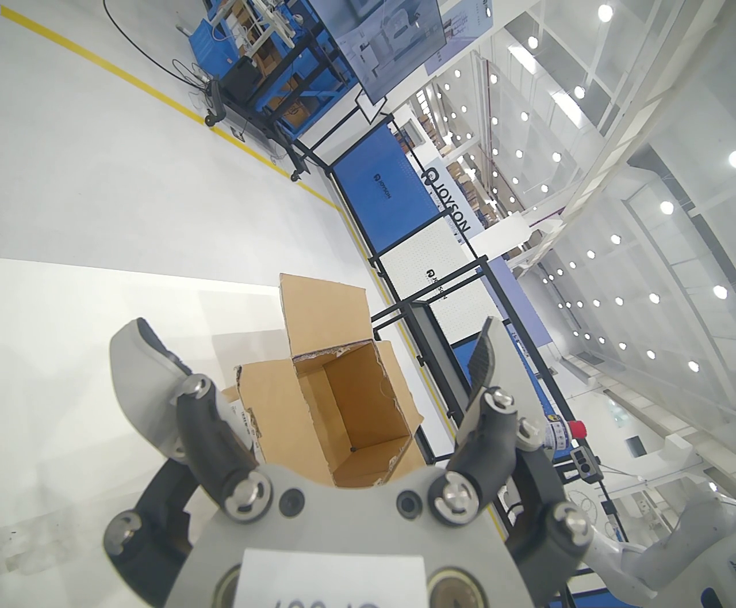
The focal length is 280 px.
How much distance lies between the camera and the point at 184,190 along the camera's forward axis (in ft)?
4.892

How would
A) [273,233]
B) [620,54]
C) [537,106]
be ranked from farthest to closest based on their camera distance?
[537,106]
[620,54]
[273,233]

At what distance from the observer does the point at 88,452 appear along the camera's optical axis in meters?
0.267

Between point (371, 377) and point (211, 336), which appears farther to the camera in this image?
point (371, 377)

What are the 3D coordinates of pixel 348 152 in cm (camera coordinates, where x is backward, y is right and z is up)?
(-375.8, -4.5, 216.0)

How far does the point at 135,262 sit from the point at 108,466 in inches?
42.97

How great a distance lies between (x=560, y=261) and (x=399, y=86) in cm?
467.3

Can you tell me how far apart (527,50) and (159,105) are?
4.770 metres

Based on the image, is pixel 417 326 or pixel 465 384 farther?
pixel 465 384

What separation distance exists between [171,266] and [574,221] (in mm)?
5937

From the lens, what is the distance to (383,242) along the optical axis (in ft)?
11.565

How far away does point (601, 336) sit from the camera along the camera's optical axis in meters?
5.175

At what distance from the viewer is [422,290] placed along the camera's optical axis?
3.699 ft

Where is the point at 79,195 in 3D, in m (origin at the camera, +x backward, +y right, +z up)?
(-1.004, -1.070, 0.445)

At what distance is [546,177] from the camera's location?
4.626 metres

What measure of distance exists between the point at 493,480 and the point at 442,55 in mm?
4164

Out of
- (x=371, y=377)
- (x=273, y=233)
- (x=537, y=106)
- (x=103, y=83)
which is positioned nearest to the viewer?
(x=371, y=377)

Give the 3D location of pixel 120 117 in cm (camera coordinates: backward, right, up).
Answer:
(-131.8, -119.6, 98.7)

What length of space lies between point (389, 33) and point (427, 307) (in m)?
2.372

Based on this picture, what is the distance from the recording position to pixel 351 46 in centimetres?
208.9

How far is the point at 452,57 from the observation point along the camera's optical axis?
9.803 feet

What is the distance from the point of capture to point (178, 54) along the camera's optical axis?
2.038 m

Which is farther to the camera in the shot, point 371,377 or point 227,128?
point 227,128
